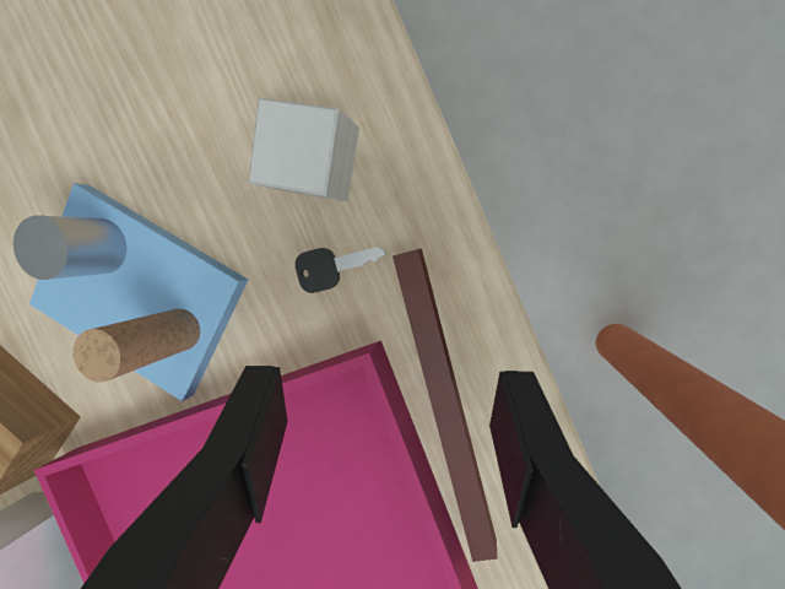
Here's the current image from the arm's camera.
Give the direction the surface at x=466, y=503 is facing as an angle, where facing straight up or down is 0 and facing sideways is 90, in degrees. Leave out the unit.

0

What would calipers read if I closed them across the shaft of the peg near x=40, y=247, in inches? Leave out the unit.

1

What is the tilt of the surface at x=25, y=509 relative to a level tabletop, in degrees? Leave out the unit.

90

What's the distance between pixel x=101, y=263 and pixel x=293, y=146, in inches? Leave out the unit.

5

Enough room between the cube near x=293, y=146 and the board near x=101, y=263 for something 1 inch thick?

Yep.

